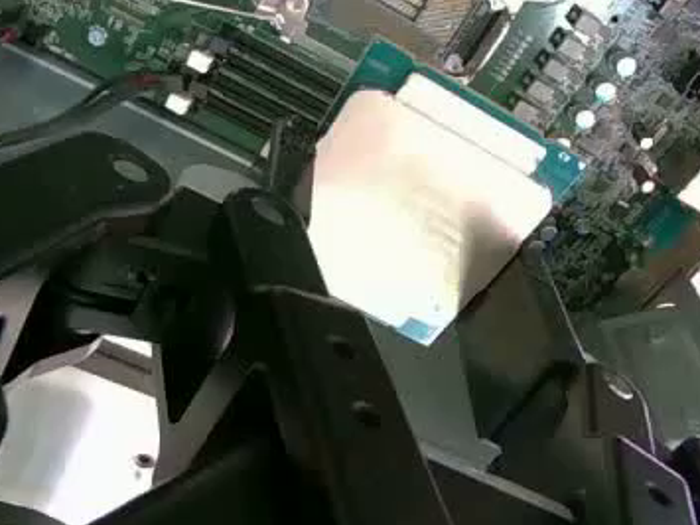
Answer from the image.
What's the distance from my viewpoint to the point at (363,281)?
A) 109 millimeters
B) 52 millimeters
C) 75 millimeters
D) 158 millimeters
D
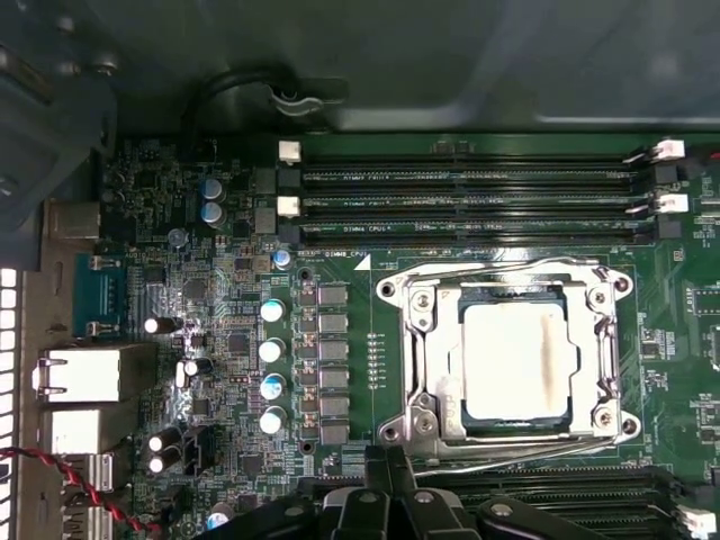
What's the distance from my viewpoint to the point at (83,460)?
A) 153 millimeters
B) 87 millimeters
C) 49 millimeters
A
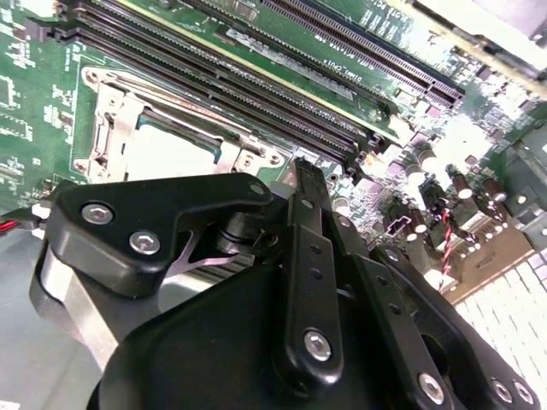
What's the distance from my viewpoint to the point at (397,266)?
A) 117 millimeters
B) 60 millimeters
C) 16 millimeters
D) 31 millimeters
A
